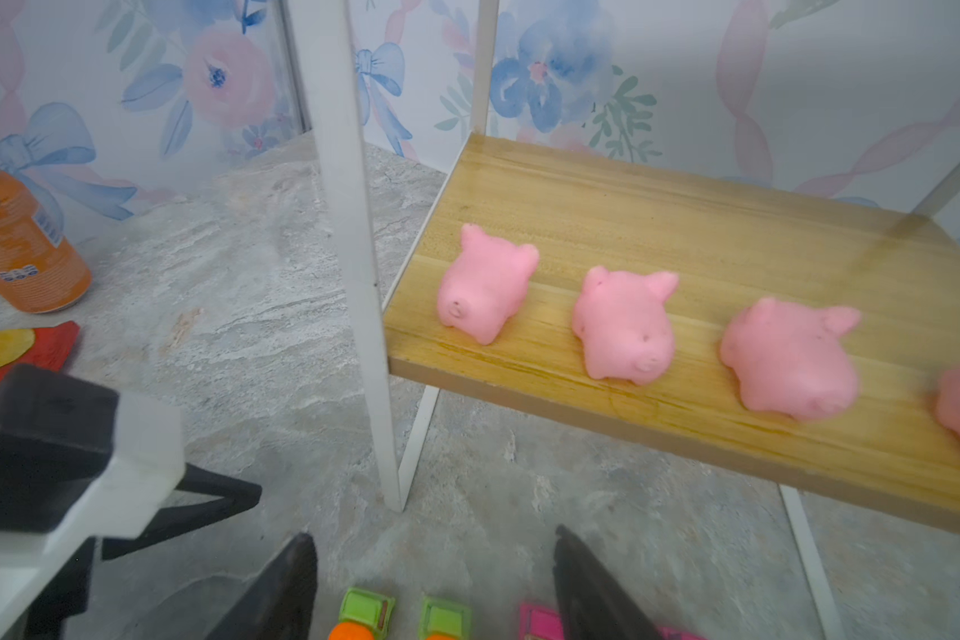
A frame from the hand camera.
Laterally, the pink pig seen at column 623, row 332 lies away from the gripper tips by 0.064 m to the right.
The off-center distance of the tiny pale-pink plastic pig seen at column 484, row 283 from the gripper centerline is 0.019 m to the right.
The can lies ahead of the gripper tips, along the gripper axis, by 0.255 m.
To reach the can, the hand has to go left.
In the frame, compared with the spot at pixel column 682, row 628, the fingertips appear higher.
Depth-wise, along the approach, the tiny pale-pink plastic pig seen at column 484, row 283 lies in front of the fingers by 0.068 m.
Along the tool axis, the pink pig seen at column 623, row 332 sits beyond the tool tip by 0.050 m.
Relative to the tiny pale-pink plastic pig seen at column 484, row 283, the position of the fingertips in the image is lower.
